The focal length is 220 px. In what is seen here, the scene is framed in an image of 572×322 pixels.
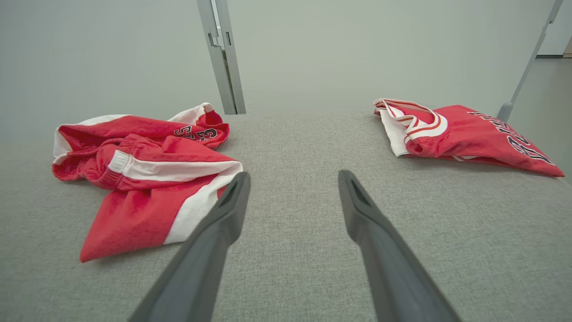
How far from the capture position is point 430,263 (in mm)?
183

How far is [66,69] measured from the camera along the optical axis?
69.5 cm

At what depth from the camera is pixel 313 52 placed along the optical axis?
68.1 cm

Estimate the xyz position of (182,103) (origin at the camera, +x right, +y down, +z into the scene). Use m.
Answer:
(-0.359, -0.195, 0.765)

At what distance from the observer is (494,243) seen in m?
0.19

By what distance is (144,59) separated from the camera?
683 millimetres

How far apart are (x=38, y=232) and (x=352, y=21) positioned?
78.5cm

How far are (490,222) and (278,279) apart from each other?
0.21 meters

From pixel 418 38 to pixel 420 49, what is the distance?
0.04m

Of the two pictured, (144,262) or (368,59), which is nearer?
(144,262)

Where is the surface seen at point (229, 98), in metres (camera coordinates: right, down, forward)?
(-0.190, -0.213, 0.761)

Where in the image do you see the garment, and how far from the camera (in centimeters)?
(143,170), 22.9 centimeters

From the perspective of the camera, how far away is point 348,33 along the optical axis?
651mm

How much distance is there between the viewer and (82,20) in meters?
0.62

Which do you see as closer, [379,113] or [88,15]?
[379,113]

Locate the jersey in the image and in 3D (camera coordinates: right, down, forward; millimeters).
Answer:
(460, 132), at (225, -36, 279)

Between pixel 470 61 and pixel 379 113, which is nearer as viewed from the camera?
pixel 379 113

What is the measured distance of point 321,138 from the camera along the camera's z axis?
0.34 metres

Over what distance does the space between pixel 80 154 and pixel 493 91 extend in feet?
3.76
